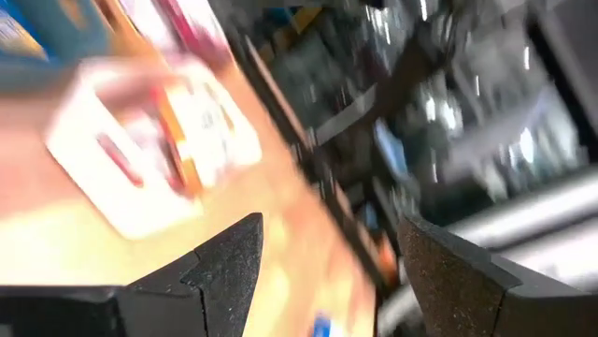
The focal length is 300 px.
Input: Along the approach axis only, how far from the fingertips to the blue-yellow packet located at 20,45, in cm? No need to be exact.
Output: Approx. 16 centimeters.
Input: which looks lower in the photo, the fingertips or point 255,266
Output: In the photo, point 255,266 appears lower than the fingertips.
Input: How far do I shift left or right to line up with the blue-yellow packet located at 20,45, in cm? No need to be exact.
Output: Around 24 centimeters left.
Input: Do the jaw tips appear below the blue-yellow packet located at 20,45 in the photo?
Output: Yes.
